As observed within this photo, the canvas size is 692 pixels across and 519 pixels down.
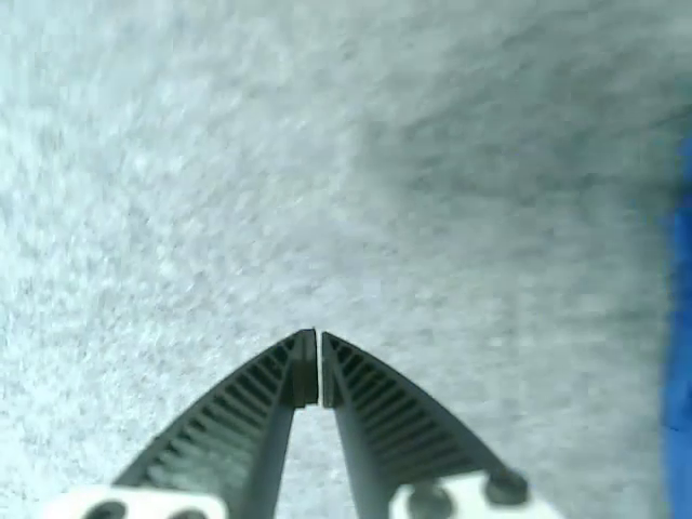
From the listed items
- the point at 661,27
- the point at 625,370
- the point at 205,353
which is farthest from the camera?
the point at 205,353

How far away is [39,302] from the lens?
8.43 inches

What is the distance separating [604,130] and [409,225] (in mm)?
73

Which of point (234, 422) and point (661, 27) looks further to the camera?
point (661, 27)

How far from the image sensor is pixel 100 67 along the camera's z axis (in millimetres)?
191

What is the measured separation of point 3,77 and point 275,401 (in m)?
0.188

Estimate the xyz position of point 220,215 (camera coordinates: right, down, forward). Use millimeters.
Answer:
(-49, -18, 194)

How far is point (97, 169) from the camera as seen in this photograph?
0.198 meters

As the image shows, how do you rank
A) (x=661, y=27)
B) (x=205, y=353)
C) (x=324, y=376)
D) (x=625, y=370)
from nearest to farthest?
1. (x=324, y=376)
2. (x=661, y=27)
3. (x=625, y=370)
4. (x=205, y=353)

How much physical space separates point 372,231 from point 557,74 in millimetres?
83

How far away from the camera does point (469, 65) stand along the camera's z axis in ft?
0.559

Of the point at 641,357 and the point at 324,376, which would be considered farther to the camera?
the point at 641,357

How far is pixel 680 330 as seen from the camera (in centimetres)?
17.5

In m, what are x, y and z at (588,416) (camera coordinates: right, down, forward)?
(0.093, 0.059, 0.186)

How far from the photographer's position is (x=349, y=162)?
18.2 cm

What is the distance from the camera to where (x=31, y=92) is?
0.197 meters

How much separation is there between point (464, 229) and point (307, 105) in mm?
74

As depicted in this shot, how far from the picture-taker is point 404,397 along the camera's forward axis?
10.4 centimetres

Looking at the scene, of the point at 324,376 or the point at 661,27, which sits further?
the point at 661,27

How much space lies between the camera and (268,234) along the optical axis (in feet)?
0.630

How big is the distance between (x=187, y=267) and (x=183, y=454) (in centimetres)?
12.4

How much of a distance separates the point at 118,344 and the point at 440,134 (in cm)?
16.0

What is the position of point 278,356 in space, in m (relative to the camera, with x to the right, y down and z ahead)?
(-0.017, 0.024, 0.123)
